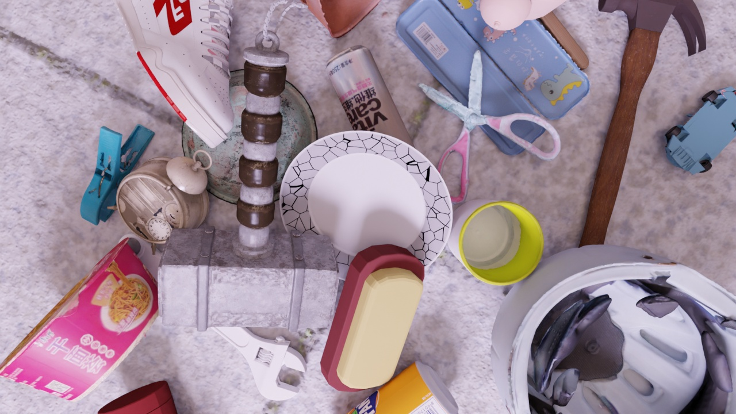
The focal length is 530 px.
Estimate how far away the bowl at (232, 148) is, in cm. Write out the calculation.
Opposite edges: (298, 89), (208, 191)
Real size across the view ≈ 15.3 cm
Size in the image = √((298 − 208)² + (191 − 89)²) = 136 px
Depth = focal length × real size ÷ size in the image = 530 × 15.3 ÷ 136 = 59.6 cm
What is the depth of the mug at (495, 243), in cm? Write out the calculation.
Opposite edges: (447, 242), (543, 242)
Real size across the view ≈ 10.2 cm
Size in the image = 543 − 447 = 96 px
Depth = focal length × real size ÷ size in the image = 530 × 10.2 ÷ 96 = 56.3 cm
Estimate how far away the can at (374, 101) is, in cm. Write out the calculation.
Opposite edges: (363, 46), (409, 144)
Real size across the view ≈ 12.0 cm
Size in the image = √((409 − 363)² + (144 − 46)²) = 108 px
Depth = focal length × real size ÷ size in the image = 530 × 12.0 ÷ 108 = 58.9 cm
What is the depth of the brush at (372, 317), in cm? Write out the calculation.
Opposite edges: (395, 245), (347, 391)
Real size across the view ≈ 16.6 cm
Size in the image = √((395 − 347)² + (391 − 245)²) = 154 px
Depth = focal length × real size ÷ size in the image = 530 × 16.6 ÷ 154 = 57.1 cm
